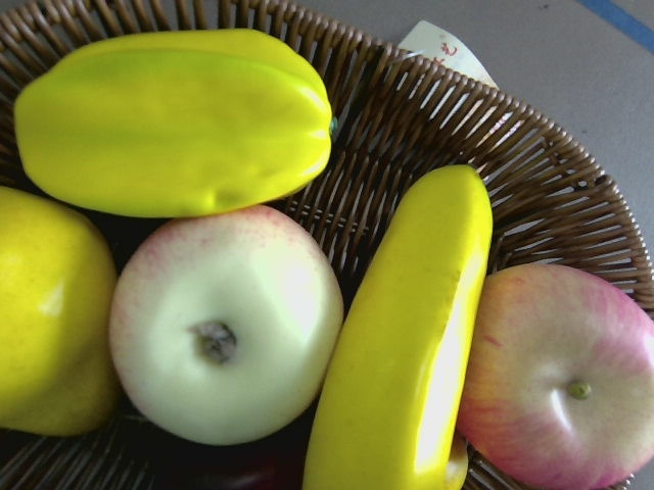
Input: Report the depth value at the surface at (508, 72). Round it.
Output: 0.23m.
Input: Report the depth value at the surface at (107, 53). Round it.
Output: 0.14m.
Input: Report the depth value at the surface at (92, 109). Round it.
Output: 0.14m.
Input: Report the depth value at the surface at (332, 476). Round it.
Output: 0.13m.
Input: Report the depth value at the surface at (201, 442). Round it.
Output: 0.15m.
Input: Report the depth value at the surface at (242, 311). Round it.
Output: 0.14m.
